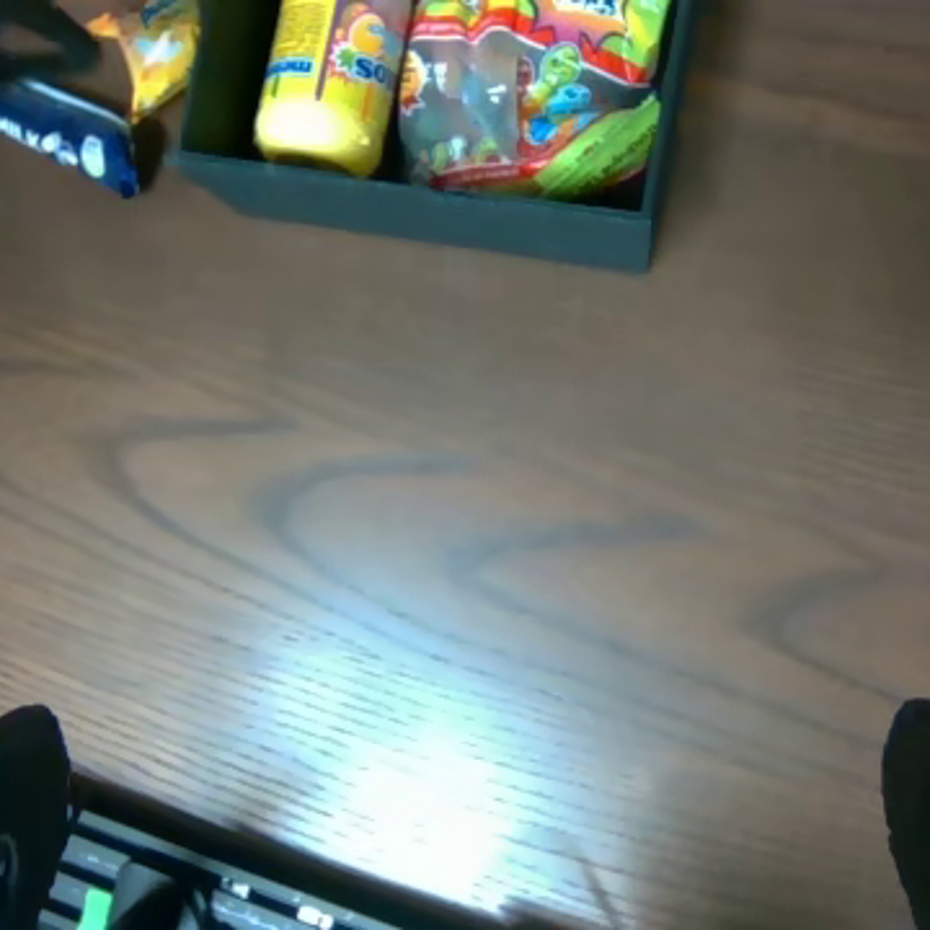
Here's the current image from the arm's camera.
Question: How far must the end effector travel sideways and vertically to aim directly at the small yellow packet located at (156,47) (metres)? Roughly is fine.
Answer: 0.15 m left; 0.09 m up.

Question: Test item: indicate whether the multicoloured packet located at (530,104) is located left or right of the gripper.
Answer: Right.

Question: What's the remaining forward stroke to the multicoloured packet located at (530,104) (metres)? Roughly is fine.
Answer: 0.32 m.

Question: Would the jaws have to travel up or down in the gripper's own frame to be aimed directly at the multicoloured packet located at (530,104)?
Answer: Up.

